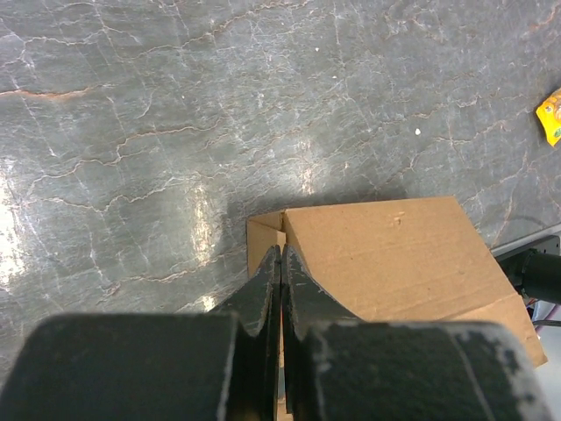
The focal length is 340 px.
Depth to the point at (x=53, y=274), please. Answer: about 0.194 m
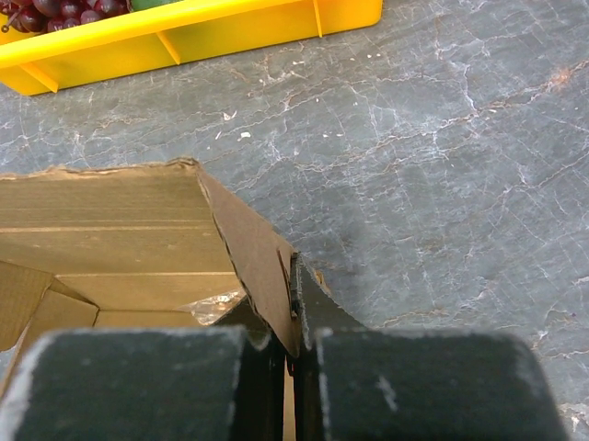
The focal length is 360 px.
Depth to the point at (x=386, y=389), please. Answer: about 0.031 m
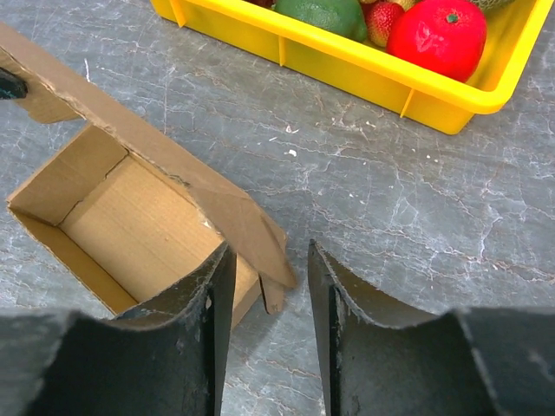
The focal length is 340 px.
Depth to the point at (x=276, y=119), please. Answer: about 0.316 m
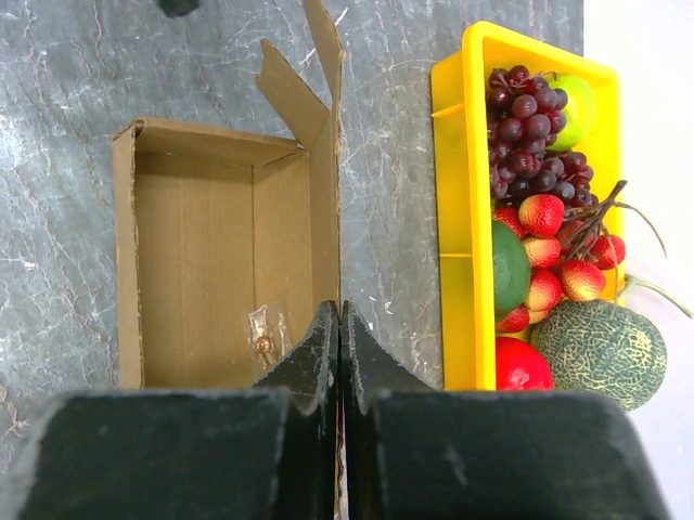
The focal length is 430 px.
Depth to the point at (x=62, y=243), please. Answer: about 0.230 m
